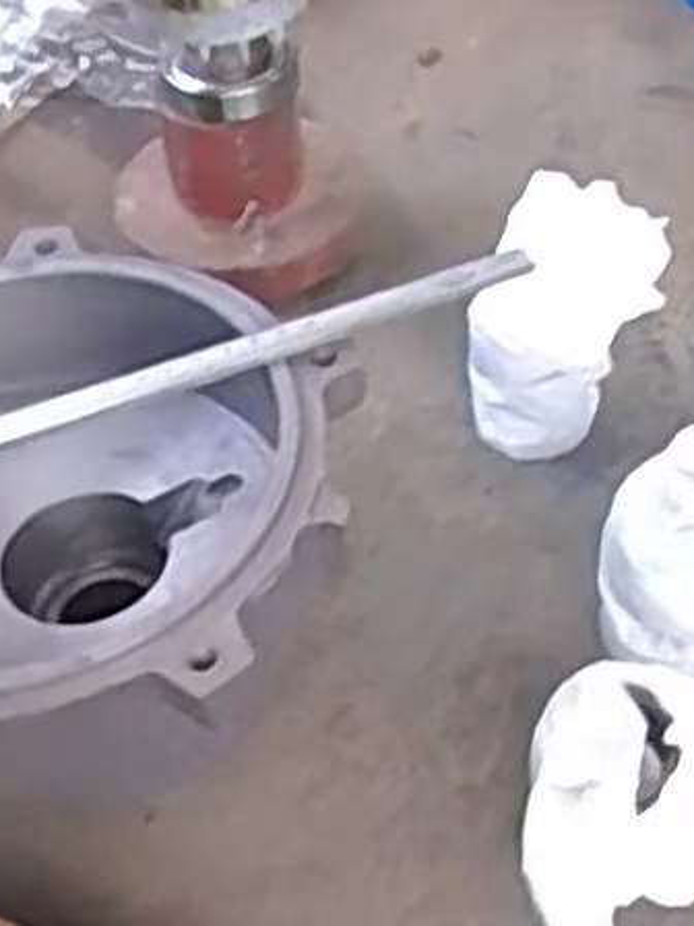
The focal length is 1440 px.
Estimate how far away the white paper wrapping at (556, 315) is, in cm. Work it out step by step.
Edge pixels: (620, 193), (478, 435)
Real size ≈ 11.2 cm
Size in the image = sqrt((620 - 478)^2 + (435 - 193)^2) = 281 px
Depth = focal length * real size / size in the image = 1440 * 11.2 / 281 = 57.4 cm
